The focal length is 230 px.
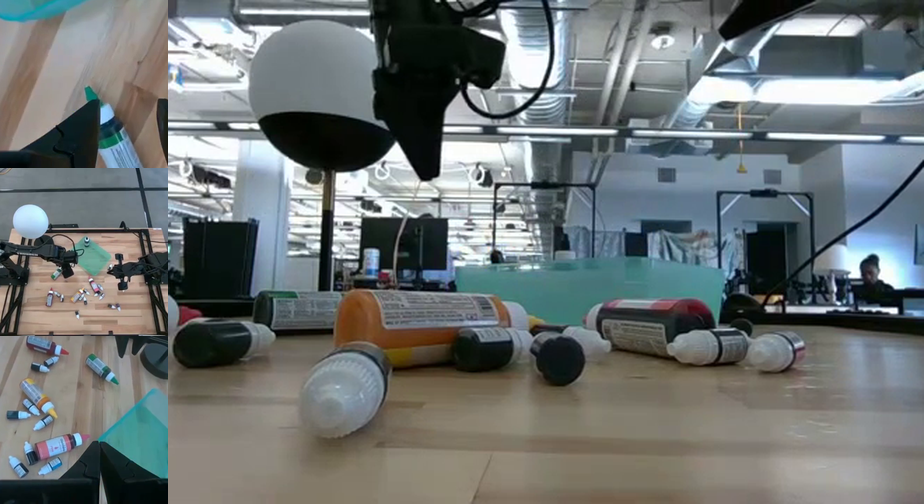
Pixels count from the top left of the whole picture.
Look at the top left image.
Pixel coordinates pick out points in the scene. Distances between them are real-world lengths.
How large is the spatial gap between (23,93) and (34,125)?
4.0 centimetres

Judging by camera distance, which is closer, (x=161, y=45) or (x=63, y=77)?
(x=161, y=45)

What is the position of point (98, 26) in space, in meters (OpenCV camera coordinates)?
(0.015, -0.062, 0.242)

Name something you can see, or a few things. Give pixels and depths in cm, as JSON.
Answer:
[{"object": "green food coloring bottle", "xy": [118, 152], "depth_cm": 22.8}]

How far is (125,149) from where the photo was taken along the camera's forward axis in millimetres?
229

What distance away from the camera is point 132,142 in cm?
25.6

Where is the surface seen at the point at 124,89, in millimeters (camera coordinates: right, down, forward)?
(45, 6, 247)

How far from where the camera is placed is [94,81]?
253 mm

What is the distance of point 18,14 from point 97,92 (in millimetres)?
115

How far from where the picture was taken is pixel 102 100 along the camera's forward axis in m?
0.26

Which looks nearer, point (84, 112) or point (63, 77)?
point (84, 112)

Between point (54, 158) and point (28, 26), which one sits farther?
point (28, 26)

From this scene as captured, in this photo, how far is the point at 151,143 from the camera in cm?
25.1

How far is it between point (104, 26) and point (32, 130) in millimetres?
149

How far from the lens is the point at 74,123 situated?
0.08 metres

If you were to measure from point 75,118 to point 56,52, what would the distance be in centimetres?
18.2

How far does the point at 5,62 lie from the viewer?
0.27m

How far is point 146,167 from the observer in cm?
25.8
